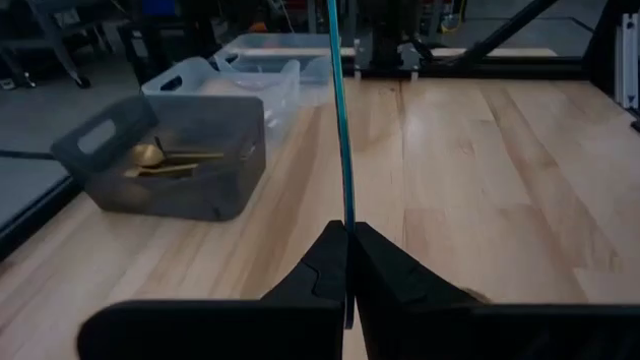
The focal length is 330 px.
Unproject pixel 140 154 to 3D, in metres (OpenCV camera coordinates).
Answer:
(-0.231, -0.033, 0.424)

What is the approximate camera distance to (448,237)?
1.033ft

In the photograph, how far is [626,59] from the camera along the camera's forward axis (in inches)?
20.22

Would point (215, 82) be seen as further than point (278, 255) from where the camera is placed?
Yes

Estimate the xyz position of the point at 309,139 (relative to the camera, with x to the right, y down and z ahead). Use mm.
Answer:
(-15, -57, 473)

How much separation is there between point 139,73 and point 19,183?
1335 millimetres

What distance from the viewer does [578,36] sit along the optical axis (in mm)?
3058

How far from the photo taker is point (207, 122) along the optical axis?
435mm

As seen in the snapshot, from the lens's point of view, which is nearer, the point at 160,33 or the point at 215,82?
the point at 215,82

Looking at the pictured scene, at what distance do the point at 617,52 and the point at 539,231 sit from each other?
427 mm

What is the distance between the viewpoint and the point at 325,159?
43.3cm

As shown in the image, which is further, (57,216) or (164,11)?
(164,11)

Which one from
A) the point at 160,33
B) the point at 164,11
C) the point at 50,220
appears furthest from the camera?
the point at 164,11

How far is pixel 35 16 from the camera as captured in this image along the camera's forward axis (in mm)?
2834

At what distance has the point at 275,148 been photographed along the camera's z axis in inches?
18.00

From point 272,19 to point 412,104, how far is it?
2.69 meters

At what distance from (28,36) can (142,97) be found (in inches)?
143.87

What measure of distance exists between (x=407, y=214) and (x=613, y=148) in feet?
1.01

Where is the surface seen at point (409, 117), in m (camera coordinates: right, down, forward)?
(0.140, -0.097, 0.511)

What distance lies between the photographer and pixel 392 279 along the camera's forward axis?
2.64 inches

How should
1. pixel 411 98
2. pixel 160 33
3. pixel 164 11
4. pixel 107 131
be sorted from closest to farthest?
pixel 107 131
pixel 411 98
pixel 160 33
pixel 164 11

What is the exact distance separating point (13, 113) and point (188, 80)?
9.989ft

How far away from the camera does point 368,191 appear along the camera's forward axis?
1.231 feet
